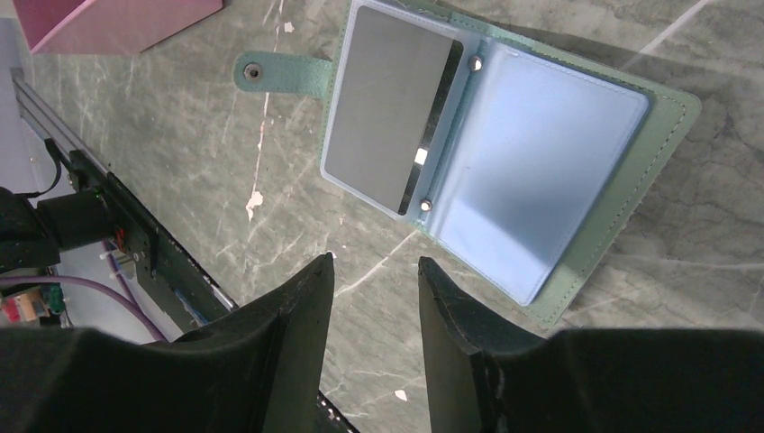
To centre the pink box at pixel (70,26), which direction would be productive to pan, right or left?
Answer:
Left
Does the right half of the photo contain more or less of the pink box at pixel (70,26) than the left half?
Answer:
Less
